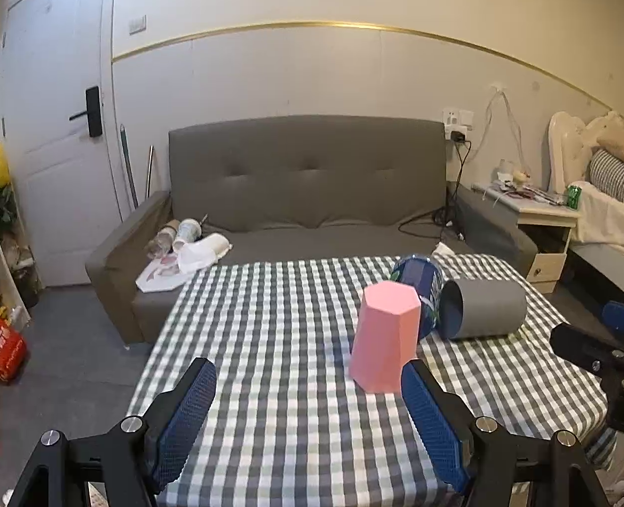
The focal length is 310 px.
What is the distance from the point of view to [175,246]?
1006 millimetres

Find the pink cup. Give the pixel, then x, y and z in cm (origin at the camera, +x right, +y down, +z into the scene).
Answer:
[387, 343], at (6.4, 7.5, 24.5)

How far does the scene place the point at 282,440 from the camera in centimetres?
22.3

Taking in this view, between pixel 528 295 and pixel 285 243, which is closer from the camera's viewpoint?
pixel 528 295

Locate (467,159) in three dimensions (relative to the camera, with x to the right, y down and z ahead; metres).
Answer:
(0.747, -0.471, 1.297)

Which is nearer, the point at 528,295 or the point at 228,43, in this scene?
the point at 528,295

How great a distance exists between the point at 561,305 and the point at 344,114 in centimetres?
139.3

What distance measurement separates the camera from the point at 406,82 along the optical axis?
45.03 inches

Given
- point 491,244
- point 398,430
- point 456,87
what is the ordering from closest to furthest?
point 398,430
point 491,244
point 456,87

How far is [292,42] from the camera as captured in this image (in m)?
1.050

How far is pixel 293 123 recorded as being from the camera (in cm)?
112.3

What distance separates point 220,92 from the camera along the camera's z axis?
1.118 metres

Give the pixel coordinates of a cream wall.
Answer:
[319, 77]

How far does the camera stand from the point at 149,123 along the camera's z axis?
113.6 centimetres

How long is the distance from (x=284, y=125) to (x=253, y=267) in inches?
32.08

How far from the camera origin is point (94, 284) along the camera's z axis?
0.739 m

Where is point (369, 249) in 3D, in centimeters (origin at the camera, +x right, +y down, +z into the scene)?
(19.4, -1.4, 103.0)

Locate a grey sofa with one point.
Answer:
(310, 192)

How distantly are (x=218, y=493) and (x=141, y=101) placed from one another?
4.711 feet

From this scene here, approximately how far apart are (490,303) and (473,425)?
27.9 centimetres

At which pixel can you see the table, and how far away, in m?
(270,440), 0.222 m
